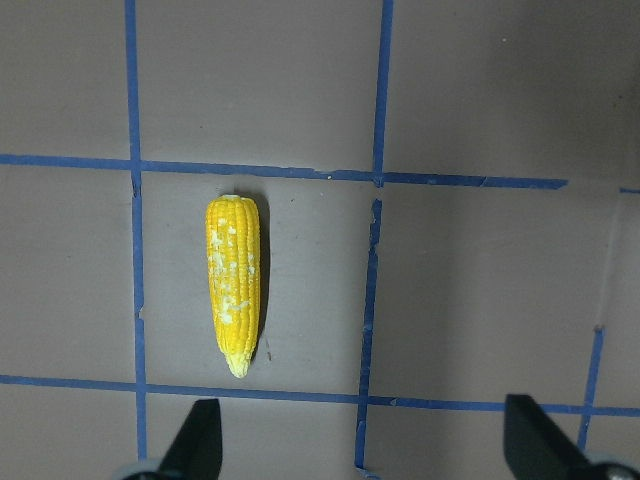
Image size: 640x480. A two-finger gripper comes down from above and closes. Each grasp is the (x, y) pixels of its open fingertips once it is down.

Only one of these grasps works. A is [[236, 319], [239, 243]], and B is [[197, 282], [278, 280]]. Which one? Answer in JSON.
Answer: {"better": "B", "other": "too_narrow"}

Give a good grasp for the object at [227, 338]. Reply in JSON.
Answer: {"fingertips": [[204, 288], [272, 287]]}

